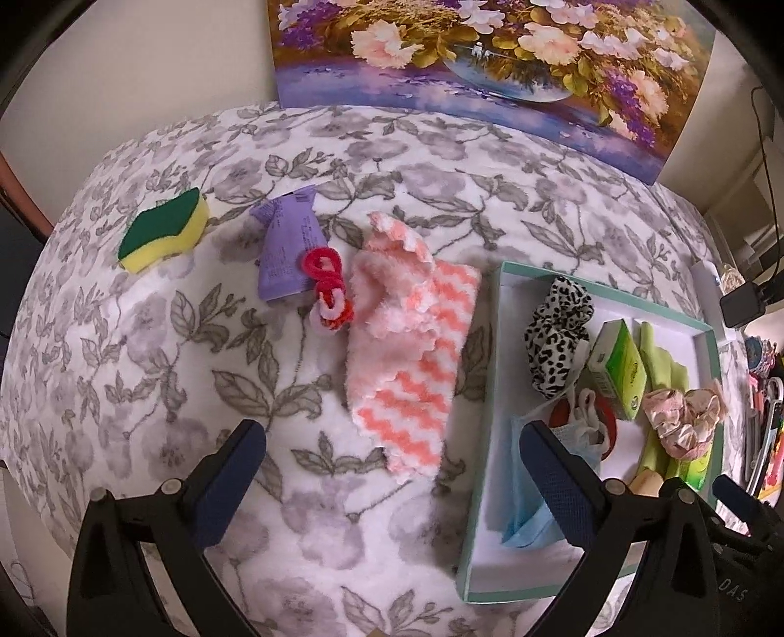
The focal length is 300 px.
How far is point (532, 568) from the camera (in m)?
0.152
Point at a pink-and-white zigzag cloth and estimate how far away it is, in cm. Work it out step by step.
Pixel: (406, 363)
Opposite edges: (378, 444), (423, 240)
Size in pixels = sqrt((423 - 378)^2 + (444 - 240)^2) = 209 px
True size ≈ 12.2 cm
Distance = focal length * true size / size in pixels = 300 * 12.2 / 209 = 17.5 cm
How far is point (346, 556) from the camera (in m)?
0.159
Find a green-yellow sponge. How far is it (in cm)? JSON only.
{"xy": [163, 230], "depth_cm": 20.5}
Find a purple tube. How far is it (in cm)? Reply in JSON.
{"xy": [288, 249], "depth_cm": 21.0}
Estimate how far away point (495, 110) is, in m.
0.296
